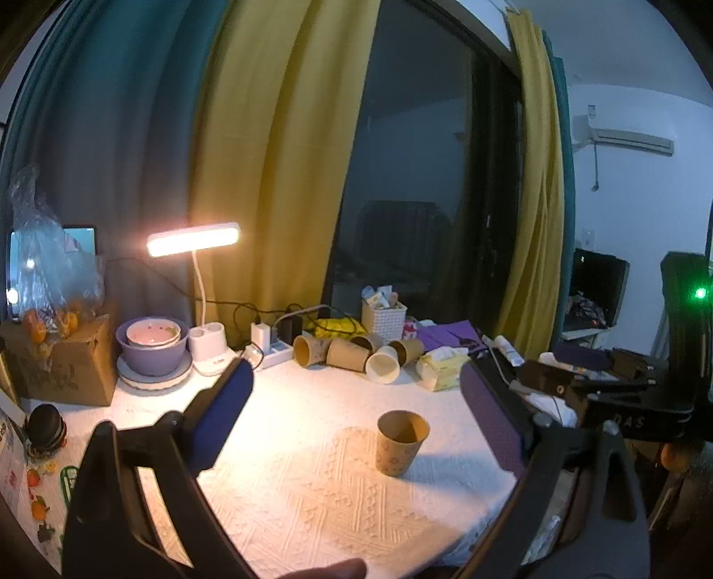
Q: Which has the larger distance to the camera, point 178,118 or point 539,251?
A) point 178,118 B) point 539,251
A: B)
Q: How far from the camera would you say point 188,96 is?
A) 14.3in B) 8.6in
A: A)
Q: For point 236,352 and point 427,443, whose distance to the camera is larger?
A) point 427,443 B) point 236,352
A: B)
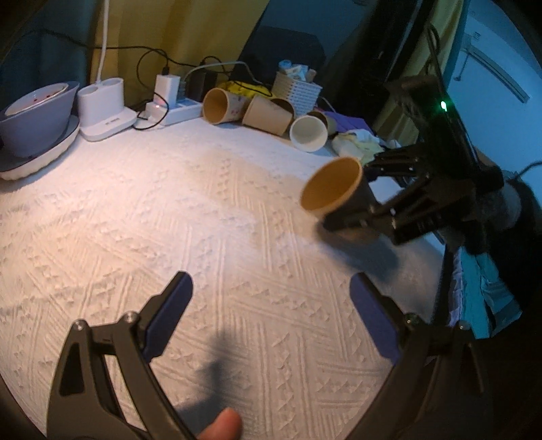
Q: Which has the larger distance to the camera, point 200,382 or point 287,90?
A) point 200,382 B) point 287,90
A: B)
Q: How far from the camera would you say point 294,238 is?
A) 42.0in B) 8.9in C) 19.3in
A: B)
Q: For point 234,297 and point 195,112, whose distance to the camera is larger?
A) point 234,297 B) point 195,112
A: B)
